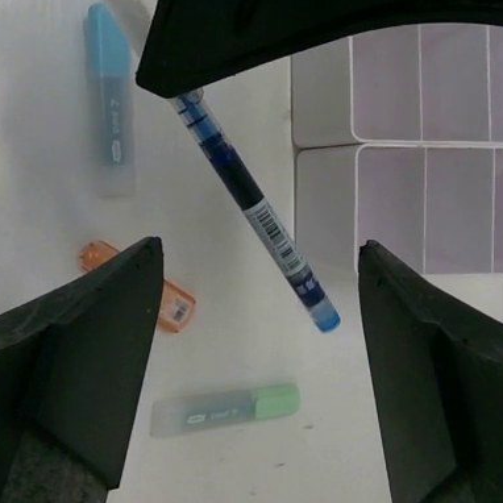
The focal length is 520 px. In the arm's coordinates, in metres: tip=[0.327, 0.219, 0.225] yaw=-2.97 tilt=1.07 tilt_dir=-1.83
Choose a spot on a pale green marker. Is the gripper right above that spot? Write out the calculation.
Pale green marker: at (195, 412)
Spot straight below the gripper: (67, 230)
Gap right in the image ≈ 0.088 m
Gap up in the image ≈ -0.130 m
Image right, in the arm's axes = (cos(yaw), sin(yaw)) = (cos(-2.97), sin(-2.97)) = (-0.985, -0.171)
Image up, in the arm's axes = (-sin(yaw), cos(yaw)) = (0.171, -0.985)
Move = gap right × image right + gap up × image up = 0.088 × (-0.985, -0.171) + (-0.130) × (0.171, -0.985) = (-0.109, 0.113) m
Target = tip + move = (0.327, 0.219) + (-0.109, 0.113) = (0.218, 0.332) m
Length of the move = √((-0.109)² + 0.113²) = 0.157 m
Lined up (within 0.02 m)? 0.157 ≥ 0.02, so no
